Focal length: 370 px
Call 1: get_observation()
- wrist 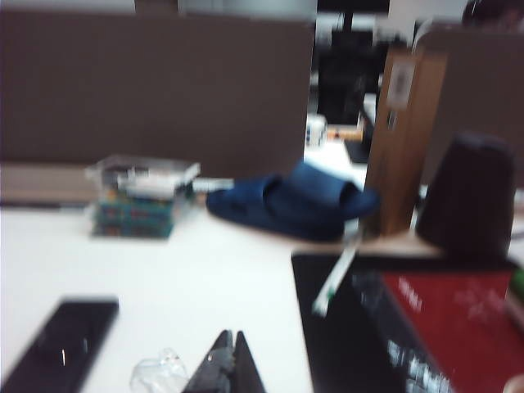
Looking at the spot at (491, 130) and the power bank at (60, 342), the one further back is the spot at (491, 130).
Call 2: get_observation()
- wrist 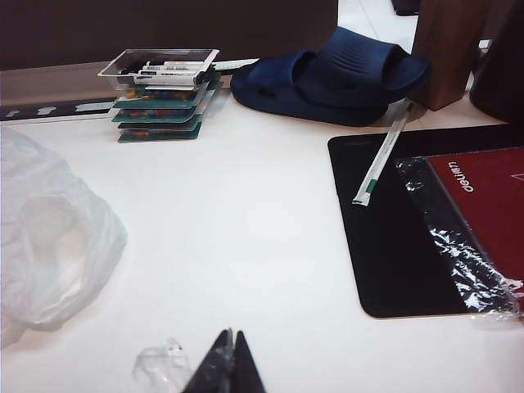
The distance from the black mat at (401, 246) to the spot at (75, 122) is fifty-eight centimetres.
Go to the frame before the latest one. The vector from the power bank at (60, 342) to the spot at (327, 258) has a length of thirty-six centimetres.
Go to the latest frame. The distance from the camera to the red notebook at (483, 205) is forty-two centimetres.
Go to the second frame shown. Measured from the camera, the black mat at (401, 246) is thirty-nine centimetres away.
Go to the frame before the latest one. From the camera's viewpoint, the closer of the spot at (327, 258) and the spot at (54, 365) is the spot at (54, 365).
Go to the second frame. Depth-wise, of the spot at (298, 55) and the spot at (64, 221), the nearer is the spot at (64, 221).
